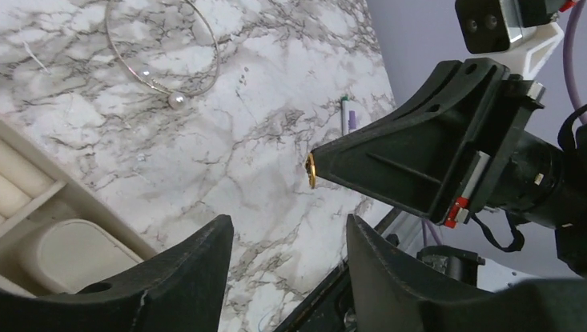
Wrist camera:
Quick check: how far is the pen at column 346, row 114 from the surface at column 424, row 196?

331 mm

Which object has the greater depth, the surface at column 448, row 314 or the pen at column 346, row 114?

The pen at column 346, row 114

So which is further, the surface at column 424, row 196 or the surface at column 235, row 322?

The surface at column 235, row 322

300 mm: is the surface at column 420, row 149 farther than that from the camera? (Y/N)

N

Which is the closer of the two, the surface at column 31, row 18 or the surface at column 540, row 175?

The surface at column 540, row 175

